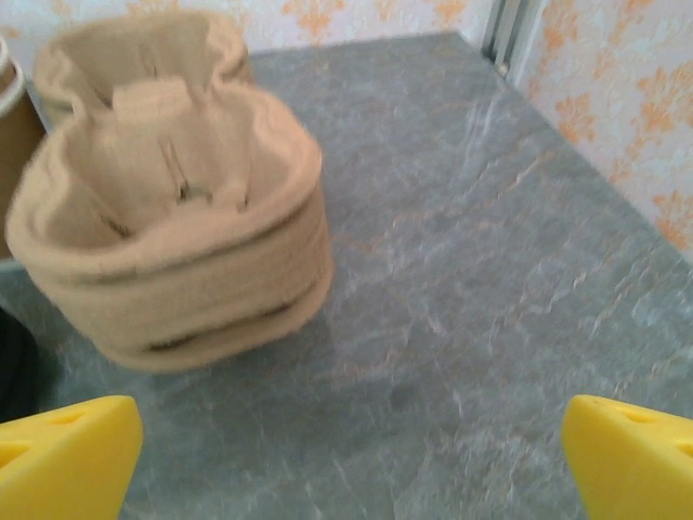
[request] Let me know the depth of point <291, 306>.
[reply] approximately 16.6 cm
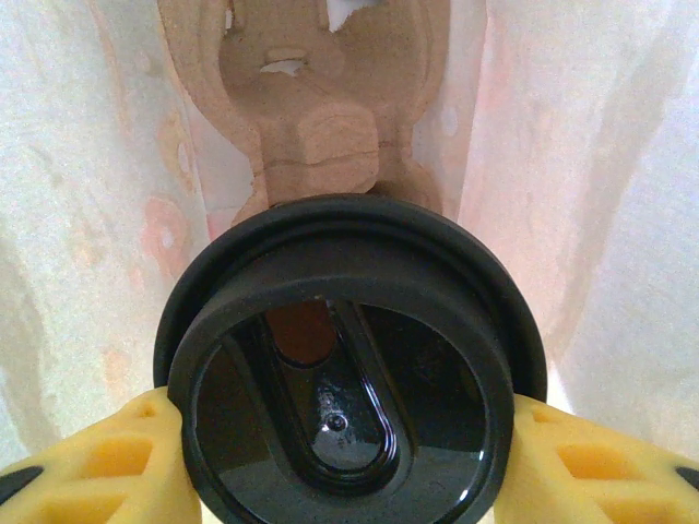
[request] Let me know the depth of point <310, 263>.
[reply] approximately 8.2 cm
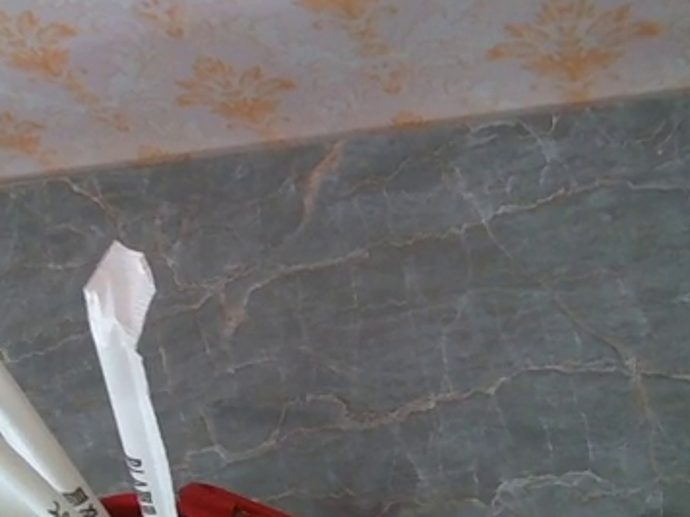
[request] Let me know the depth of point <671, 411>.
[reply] approximately 27.2 cm
